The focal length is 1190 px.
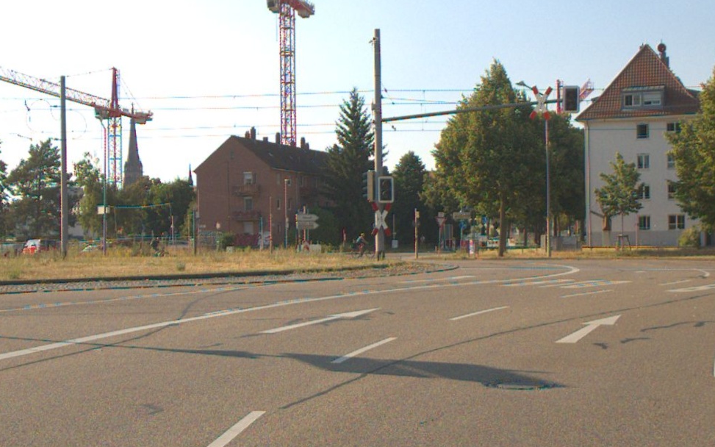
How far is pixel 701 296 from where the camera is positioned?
2487 cm

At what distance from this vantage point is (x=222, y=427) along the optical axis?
9.13 m

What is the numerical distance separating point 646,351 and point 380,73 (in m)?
32.3

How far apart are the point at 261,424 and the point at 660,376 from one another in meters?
4.84

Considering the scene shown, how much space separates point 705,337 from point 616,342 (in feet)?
5.01

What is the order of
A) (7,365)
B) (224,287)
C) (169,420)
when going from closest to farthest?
(169,420) < (7,365) < (224,287)

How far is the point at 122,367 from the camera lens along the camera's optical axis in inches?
519

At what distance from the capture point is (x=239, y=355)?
1447 centimetres

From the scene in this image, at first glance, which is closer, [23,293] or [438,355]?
[438,355]

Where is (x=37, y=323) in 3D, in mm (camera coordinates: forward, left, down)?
(18777, 5103, 1532)

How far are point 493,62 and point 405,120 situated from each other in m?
33.6

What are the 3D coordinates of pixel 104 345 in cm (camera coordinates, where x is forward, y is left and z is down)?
(1574, 338, 155)

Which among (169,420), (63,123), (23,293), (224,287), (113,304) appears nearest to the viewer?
(169,420)

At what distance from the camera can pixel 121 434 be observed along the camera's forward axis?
8816 millimetres

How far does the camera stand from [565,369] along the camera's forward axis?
12943 mm

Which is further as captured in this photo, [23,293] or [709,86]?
[709,86]

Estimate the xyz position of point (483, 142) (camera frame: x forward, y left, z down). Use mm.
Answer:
(75335, -7940, -4840)

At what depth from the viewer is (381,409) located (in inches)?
399

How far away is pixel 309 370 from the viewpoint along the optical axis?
1290 cm

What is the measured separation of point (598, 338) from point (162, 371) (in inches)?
255

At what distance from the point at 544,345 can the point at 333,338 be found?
9.61 feet

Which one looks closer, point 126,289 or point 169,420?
point 169,420

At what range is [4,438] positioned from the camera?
8.59m
